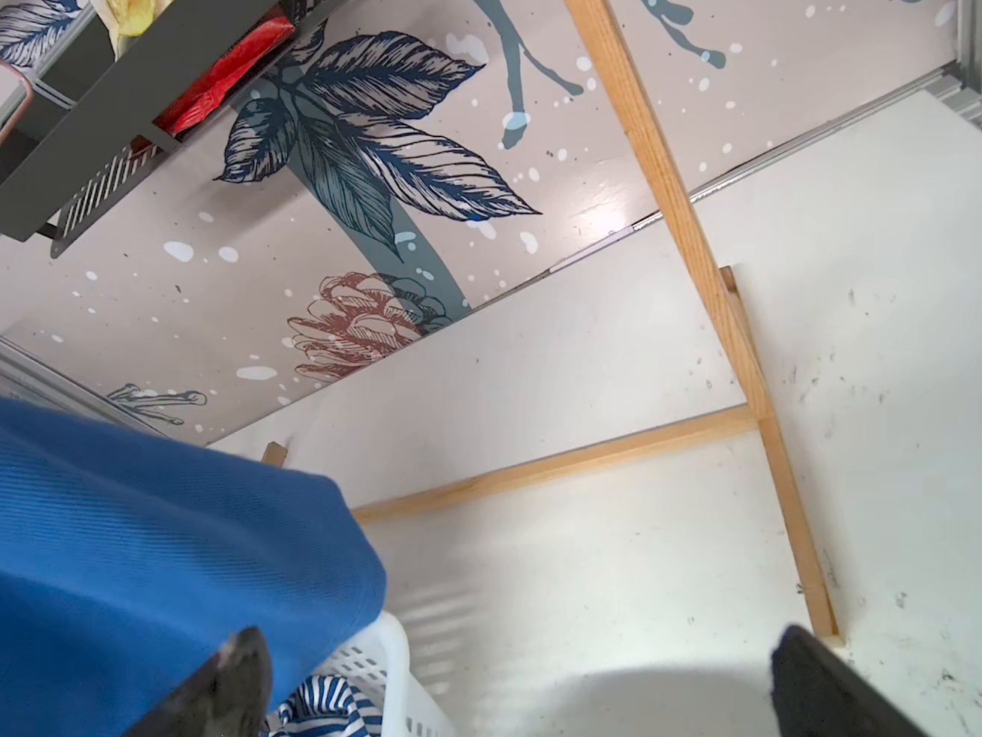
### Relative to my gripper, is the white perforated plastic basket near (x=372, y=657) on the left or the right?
Left.

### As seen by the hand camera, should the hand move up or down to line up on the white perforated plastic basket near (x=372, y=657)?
Down.

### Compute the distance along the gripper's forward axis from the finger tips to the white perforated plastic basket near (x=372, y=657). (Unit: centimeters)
14 cm.

